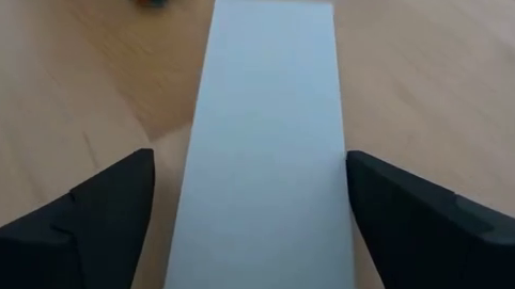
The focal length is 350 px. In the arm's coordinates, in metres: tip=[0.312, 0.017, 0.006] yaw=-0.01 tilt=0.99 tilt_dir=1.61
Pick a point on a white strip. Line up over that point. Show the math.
White strip: pixel (264, 246)
Going straight down, the gripper lands at: (245, 164)
Gap right in the picture ≈ 0.003 m
Gap up in the picture ≈ -0.024 m
Picture right, in the arm's axes = (cos(yaw), sin(yaw)) = (cos(-0.01), sin(-0.01)) = (1.000, -0.010)
Picture up, in the arm's axes = (-sin(yaw), cos(yaw)) = (0.010, 1.000)
Move = gap right × picture right + gap up × picture up = 0.003 × (1.000, -0.010) + (-0.024) × (0.010, 1.000) = (0.003, -0.024) m
Target = tip + move = (0.312, 0.017) + (0.003, -0.024) = (0.315, -0.007) m
Distance to move = √(0.003² + (-0.024)²) = 0.024 m
Lined up to begin with (within 0.02 m)? 0.024 ≥ 0.02, so no
